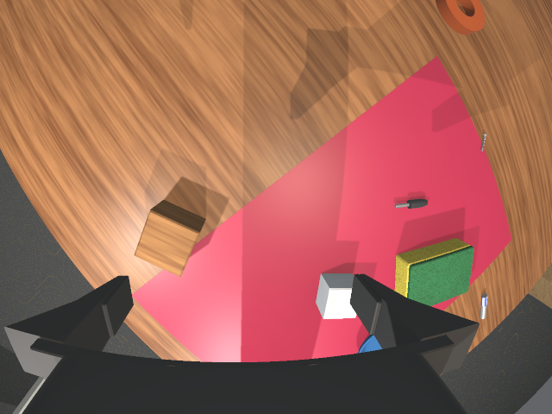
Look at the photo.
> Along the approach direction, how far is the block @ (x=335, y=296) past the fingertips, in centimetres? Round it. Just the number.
12
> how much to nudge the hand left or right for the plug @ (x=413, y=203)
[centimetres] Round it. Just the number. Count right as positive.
+18
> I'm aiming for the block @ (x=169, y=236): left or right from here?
left
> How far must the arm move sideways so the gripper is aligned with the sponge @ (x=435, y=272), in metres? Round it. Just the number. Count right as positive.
+0.21
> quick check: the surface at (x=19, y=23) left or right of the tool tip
left
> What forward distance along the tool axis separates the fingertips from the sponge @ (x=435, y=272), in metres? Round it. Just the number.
0.12
